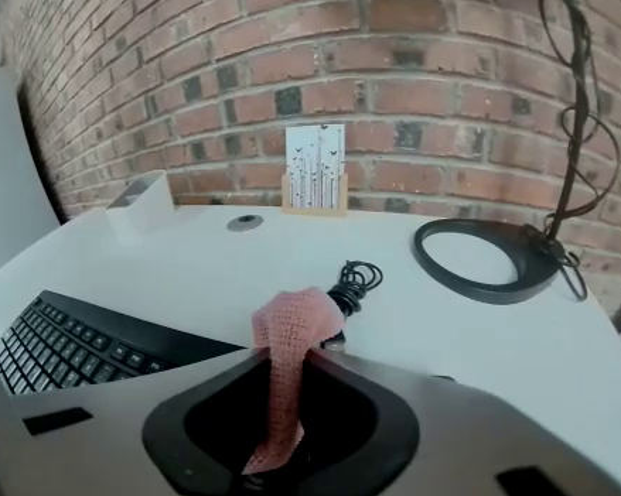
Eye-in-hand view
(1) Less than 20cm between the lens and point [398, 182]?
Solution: No.
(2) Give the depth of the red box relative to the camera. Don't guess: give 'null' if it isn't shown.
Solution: null
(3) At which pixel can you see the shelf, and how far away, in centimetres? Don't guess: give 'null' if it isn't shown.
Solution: null
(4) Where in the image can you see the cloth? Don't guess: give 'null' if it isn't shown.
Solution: [292, 325]
